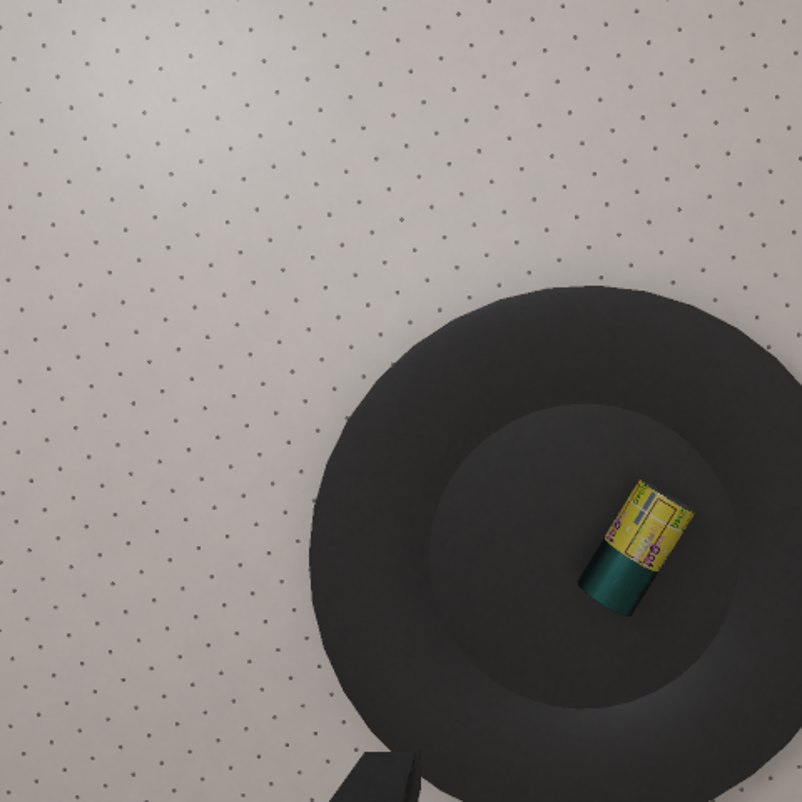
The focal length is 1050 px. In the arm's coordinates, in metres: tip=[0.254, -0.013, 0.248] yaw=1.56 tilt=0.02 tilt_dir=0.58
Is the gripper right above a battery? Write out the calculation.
Battery: pixel (635, 548)
Spot straight below the gripper: (559, 447)
Offset right in the picture ≈ 0.029 m
Offset up in the picture ≈ -0.037 m
Picture right, in the arm's axes = (cos(yaw), sin(yaw)) = (cos(1.56), sin(1.56)) = (0.011, 1.000)
Picture up, in the arm's axes = (-sin(yaw), cos(yaw)) = (-1.000, 0.011)
Move = offset right × picture right + offset up × picture up = 0.029 × (0.011, 1.000) + (-0.037) × (-1.000, 0.011) = (0.037, 0.029) m
Target = tip + move = (0.254, -0.013) + (0.037, 0.029) = (0.291, 0.016) m
Distance to move = √(0.037² + 0.029²) = 0.047 m
Lined up (within 0.02 m)? 0.047 ≥ 0.02, so no
